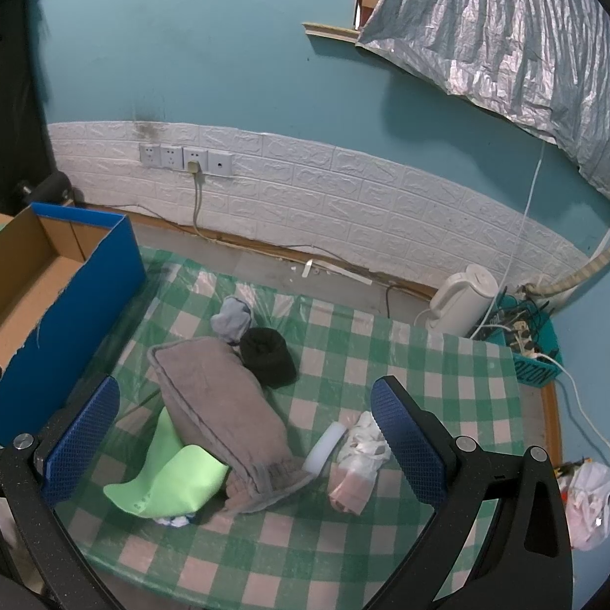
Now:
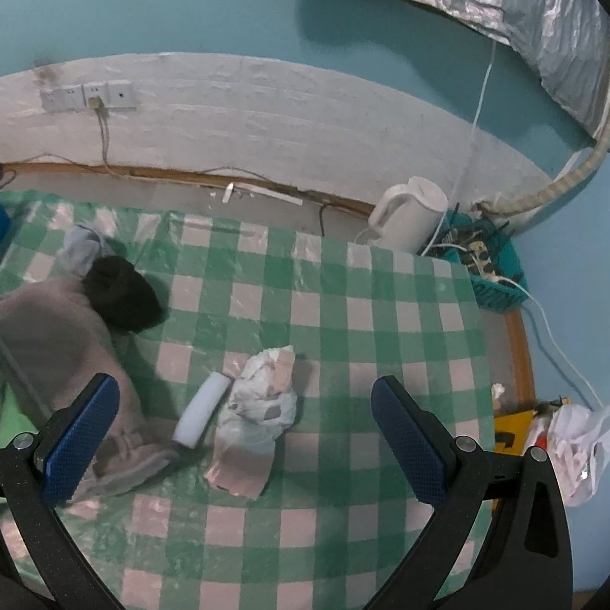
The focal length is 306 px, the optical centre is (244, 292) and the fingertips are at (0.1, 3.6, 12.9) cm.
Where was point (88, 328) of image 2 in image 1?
[249, 383]
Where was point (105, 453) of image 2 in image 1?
[274, 474]
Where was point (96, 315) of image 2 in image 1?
[250, 373]
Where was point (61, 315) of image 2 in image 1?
[225, 370]
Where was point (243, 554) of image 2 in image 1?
[343, 559]
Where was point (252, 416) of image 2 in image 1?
[367, 452]
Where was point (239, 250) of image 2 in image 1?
[352, 332]
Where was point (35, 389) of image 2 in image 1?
[206, 427]
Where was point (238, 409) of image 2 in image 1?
[358, 447]
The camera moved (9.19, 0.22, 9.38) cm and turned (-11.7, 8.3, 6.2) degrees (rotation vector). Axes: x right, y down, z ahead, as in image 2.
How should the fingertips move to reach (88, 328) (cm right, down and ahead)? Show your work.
In image 1: (249, 383)
Lens distortion: too large to triangulate
Estimated depth ≈ 22.2 cm
Right of the camera ≈ -12.6 cm
Down from the camera ≈ 2.9 cm
From the fingertips = (right, down, depth) - fingertips = (-12.6, 2.9, 22.2) - (0.1, 3.6, 12.9) = (-12.7, -0.7, 9.3) cm
Between the fingers? no
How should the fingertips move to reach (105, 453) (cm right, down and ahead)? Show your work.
In image 1: (274, 474)
Lens distortion: too large to triangulate
Estimated depth ≈ 16.2 cm
Right of the camera ≈ -8.9 cm
Down from the camera ≈ 10.4 cm
From the fingertips = (right, down, depth) - fingertips = (-8.9, 10.4, 16.2) - (0.1, 3.6, 12.9) = (-9.0, 6.8, 3.3) cm
Between the fingers? no
